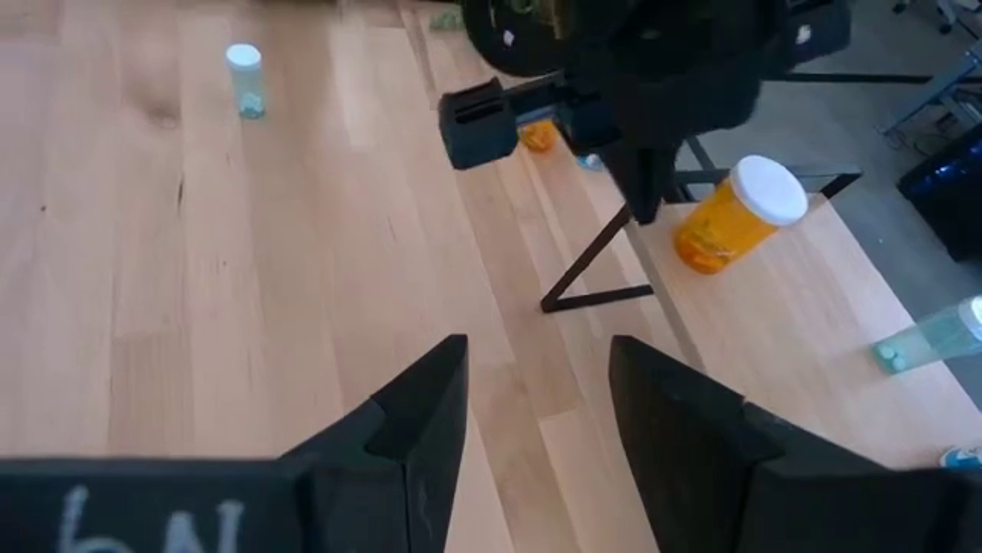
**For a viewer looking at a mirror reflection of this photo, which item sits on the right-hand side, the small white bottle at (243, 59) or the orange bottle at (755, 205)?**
The small white bottle

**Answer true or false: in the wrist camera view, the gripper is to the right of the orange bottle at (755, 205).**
False

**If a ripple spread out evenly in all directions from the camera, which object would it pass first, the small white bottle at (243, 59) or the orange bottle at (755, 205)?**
The orange bottle

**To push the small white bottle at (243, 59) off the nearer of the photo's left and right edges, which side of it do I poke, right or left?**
Right

